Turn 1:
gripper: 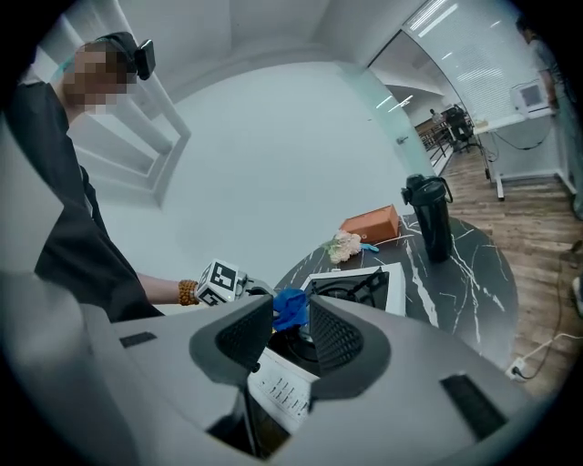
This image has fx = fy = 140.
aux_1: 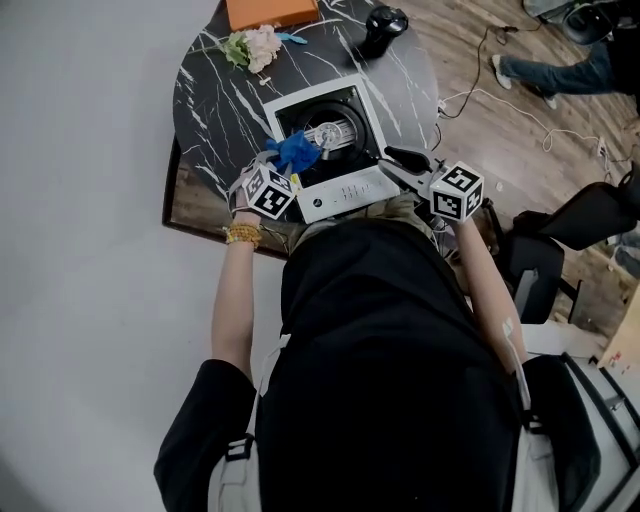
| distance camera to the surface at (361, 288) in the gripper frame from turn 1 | 24.5 cm |
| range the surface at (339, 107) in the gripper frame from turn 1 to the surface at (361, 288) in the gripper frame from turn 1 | 181.0 cm |
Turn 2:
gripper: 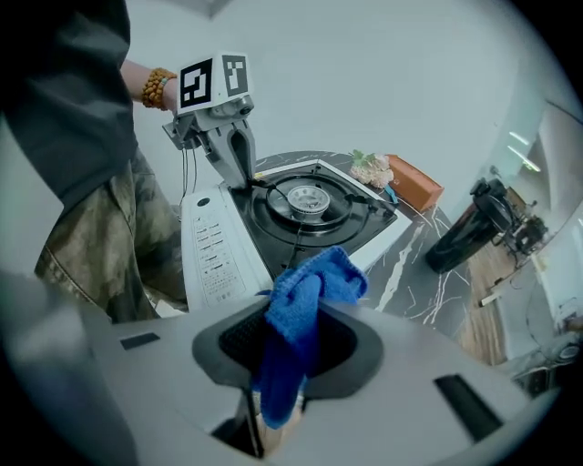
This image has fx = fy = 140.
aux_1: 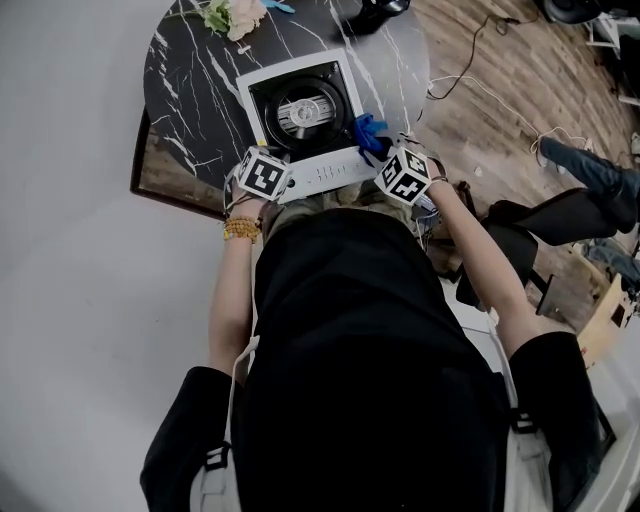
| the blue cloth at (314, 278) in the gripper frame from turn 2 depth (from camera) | 8.4 cm |
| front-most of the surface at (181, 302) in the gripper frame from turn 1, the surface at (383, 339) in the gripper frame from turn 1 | the surface at (383, 339) in the gripper frame from turn 1 |
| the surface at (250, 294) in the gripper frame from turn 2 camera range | 11.7 cm |
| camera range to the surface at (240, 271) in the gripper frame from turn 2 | 13.2 cm |
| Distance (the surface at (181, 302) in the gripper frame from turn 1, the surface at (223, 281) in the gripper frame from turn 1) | 15.5 cm |
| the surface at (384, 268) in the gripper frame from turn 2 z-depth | 22.3 cm |
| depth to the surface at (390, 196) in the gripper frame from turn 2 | 38.0 cm |
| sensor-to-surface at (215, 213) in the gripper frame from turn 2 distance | 18.7 cm |
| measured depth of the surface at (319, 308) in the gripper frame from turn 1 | 7.1 cm |
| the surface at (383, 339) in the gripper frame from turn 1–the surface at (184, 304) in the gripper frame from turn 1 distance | 39.8 cm |
